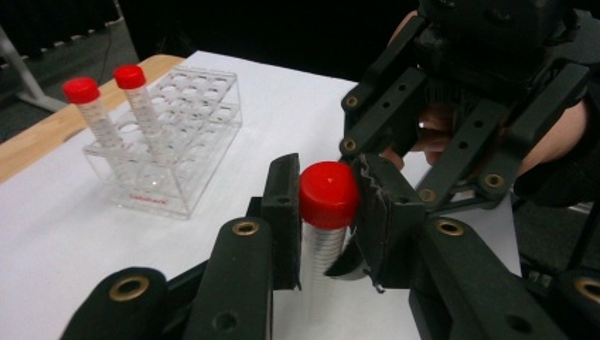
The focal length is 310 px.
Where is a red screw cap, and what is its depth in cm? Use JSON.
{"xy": [130, 78], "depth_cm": 23.2}
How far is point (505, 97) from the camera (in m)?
0.118
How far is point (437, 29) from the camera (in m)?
0.137
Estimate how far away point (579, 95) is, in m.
0.112
